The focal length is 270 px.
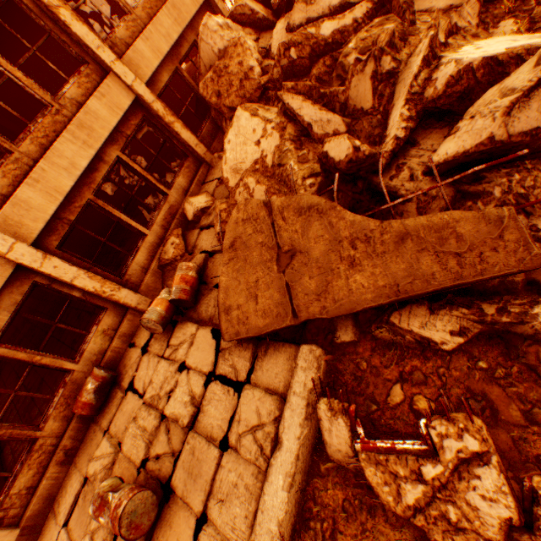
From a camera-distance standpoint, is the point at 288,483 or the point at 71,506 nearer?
the point at 288,483

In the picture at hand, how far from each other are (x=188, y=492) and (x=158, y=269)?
17.1ft

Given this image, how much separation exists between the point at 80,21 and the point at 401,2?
682 centimetres

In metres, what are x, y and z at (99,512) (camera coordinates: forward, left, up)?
(3.86, 2.44, -3.45)

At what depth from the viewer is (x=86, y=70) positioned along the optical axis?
6.36 meters

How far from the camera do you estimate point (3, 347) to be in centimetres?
526

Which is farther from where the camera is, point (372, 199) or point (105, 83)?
point (105, 83)

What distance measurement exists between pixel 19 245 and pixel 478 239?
7416 mm

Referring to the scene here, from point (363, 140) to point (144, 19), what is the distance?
7.39 m

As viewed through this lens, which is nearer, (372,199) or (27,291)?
(372,199)

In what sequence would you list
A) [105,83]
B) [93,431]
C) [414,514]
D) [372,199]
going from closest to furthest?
[414,514], [372,199], [93,431], [105,83]

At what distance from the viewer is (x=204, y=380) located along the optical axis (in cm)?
474

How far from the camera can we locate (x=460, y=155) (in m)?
3.04

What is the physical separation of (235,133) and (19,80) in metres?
4.42

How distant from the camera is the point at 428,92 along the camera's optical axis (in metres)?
3.52

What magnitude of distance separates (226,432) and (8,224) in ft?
18.5

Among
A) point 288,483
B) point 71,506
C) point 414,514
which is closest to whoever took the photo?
point 414,514

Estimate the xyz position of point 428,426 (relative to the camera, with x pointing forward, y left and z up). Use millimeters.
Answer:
(2291, -1335, -1321)

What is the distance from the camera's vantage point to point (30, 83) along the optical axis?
18.4ft

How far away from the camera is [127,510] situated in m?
3.56

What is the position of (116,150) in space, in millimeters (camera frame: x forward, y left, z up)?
(6824, 3892, 3018)

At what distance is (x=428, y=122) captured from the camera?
3.84 meters

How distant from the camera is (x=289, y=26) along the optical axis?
6.78m
